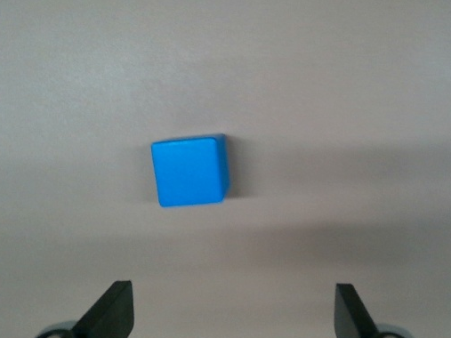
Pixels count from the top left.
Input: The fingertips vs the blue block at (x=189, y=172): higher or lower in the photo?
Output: Lower.
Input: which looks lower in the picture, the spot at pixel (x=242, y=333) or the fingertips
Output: The spot at pixel (x=242, y=333).
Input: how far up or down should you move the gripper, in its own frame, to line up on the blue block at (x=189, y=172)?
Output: 4.6 centimeters up.
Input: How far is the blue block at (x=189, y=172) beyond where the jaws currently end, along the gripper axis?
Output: 8.9 centimeters.
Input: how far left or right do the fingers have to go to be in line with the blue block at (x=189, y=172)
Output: 3.9 centimeters to the left.
